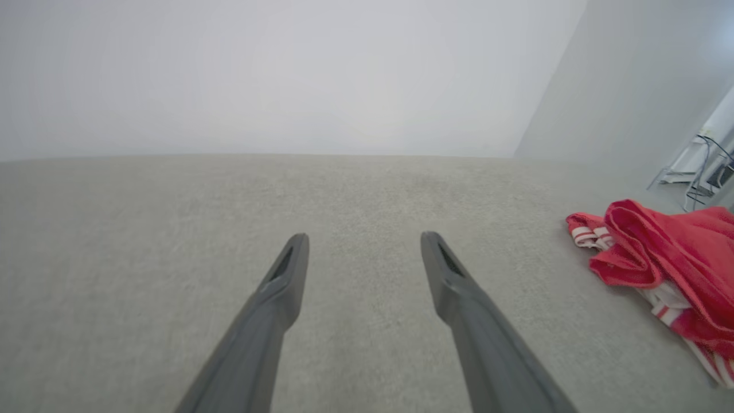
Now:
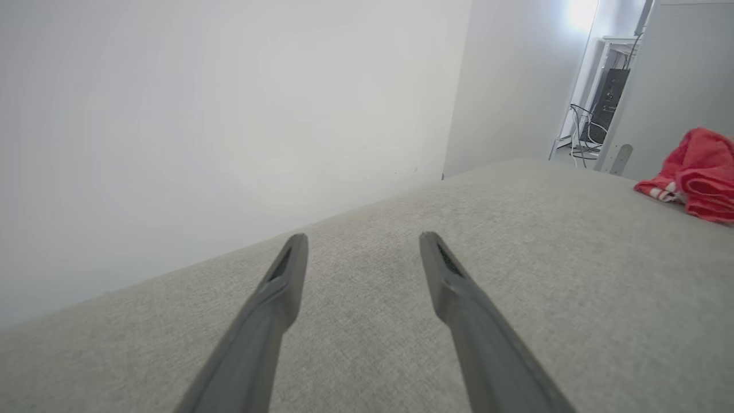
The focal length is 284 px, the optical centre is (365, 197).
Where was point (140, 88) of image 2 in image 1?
[293, 28]
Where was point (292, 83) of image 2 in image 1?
[388, 44]
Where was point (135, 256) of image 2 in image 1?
[261, 135]
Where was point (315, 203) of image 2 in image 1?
[380, 140]
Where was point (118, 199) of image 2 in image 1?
[263, 96]
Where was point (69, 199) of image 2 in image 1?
[238, 87]
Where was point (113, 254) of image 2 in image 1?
[250, 130]
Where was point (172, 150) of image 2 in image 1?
[300, 73]
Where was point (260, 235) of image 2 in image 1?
[335, 150]
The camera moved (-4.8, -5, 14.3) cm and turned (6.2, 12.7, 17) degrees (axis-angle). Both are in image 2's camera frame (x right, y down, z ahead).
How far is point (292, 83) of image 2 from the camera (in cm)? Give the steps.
Same point in image 1: (388, 44)
Lens distortion: small
Without the rotation = (388, 44) rotated by (-6.2, -12.7, -17) degrees = (286, 87)
Parallax in x = 286 - 292 = -6 px, too small to triangulate
Depth ≈ 36.4 cm
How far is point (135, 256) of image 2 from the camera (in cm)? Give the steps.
Same point in image 1: (261, 135)
Lens distortion: small
Without the rotation = (261, 135) rotated by (-6.2, -12.7, -17) degrees = (173, 207)
Parallax in y = 207 - 256 = -49 px
Pixels from centre = 207 - 197 = 10 px
Depth = (focal length * move down - pixels from centre * move ahead) / parallax = (284 * (-5) - 10 * 14.3) / (-49) = (-1420 - 143) / (-49) = -1563 / (-49) = 31.9 cm
